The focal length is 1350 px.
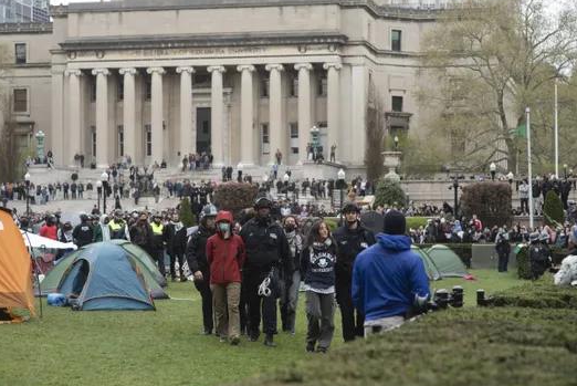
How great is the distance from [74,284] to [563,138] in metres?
51.7

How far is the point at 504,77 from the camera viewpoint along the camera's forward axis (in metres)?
74.5

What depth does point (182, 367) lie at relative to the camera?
16.1 metres

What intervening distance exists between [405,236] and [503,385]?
18.6ft

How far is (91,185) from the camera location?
7846cm

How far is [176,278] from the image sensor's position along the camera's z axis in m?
34.4

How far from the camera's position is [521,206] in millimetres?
59390

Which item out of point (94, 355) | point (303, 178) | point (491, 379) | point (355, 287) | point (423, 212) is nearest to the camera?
point (491, 379)

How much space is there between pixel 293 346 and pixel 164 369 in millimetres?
3063

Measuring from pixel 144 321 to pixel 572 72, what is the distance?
178 feet

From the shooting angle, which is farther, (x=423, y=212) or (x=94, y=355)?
(x=423, y=212)

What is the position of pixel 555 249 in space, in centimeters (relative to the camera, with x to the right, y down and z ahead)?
(702, 148, 3546)

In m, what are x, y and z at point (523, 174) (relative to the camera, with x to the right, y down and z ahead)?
(13.02, -1.04, 74.79)

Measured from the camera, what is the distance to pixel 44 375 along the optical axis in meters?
15.2

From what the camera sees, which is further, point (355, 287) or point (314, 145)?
point (314, 145)

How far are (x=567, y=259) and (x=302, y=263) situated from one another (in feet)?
11.2

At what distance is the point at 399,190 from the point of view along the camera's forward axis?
199ft

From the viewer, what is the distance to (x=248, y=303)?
19346 mm

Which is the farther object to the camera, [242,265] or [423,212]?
[423,212]

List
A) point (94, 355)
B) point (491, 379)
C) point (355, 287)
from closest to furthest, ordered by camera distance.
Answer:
point (491, 379) → point (355, 287) → point (94, 355)

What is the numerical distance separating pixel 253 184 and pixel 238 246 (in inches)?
1812

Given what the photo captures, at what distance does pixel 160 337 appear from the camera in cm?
1940

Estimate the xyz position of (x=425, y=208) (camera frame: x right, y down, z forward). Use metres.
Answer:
(5.94, 0.67, 58.68)
